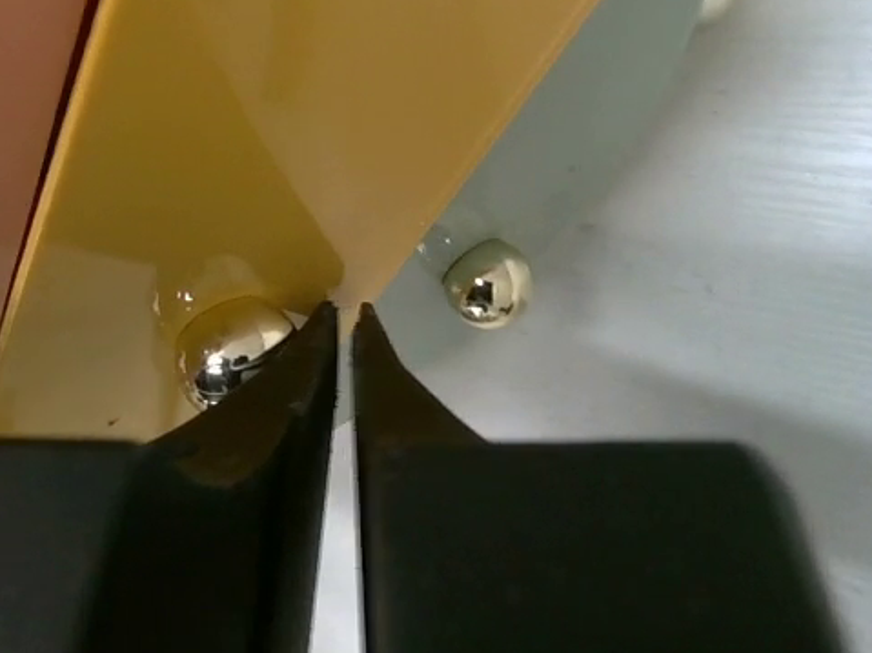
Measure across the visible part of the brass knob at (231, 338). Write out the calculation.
Real span ≈ 2.1 cm
Endpoints: (182, 388), (267, 303)
Span in pixels = √((267 − 182)² + (388 − 303)²) = 120 px
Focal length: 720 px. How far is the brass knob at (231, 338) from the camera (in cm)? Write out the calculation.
Depth = focal length × real span ÷ span in pixels = 720 × 2.1 ÷ 120 = 12.6 cm
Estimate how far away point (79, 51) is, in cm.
9.4
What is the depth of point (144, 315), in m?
0.131
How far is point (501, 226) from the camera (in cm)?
18.8
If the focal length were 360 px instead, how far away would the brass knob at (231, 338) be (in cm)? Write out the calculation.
Depth = focal length × real span ÷ span in pixels = 360 × 2.1 ÷ 120 = 6.3 cm
